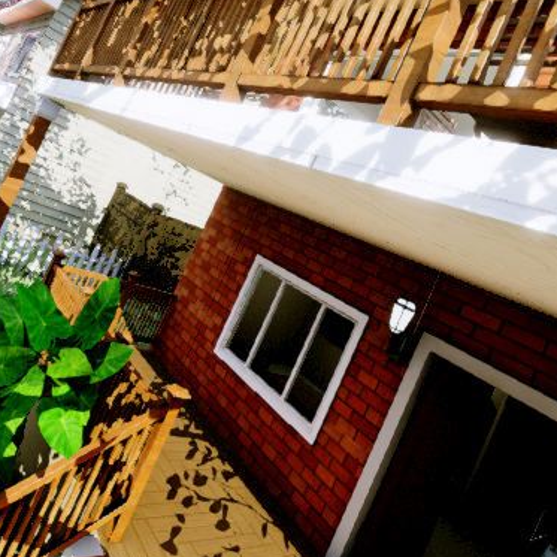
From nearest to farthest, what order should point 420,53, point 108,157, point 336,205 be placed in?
1. point 420,53
2. point 336,205
3. point 108,157

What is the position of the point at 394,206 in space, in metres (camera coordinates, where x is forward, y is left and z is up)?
(1.74, -0.43, 0.27)

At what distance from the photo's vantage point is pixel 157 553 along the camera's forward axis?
3882 mm

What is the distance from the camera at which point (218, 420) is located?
6193 millimetres

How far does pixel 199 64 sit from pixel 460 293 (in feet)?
9.91

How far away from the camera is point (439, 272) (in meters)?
4.54

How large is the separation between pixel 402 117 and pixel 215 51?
1585 millimetres

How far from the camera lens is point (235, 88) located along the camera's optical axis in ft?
7.63

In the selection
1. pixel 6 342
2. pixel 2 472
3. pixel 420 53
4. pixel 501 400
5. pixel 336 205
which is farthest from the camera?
pixel 501 400

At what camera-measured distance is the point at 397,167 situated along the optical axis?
1421 millimetres

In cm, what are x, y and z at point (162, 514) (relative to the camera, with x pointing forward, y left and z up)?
(430, 96, -190)

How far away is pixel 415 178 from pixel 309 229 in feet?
14.8

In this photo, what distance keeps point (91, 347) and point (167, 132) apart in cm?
156

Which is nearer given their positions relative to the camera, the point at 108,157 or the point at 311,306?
the point at 311,306

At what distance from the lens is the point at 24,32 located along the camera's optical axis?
1395 centimetres

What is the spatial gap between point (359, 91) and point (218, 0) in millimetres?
1661

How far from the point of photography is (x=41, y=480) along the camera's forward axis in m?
3.24

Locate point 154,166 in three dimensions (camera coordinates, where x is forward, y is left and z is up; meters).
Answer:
(14.98, 3.97, 3.65)

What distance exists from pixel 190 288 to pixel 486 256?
5784mm

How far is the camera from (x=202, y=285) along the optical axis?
713 cm

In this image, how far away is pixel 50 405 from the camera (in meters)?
3.24

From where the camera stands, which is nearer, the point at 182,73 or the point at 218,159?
the point at 182,73

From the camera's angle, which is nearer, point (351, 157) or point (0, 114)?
point (351, 157)
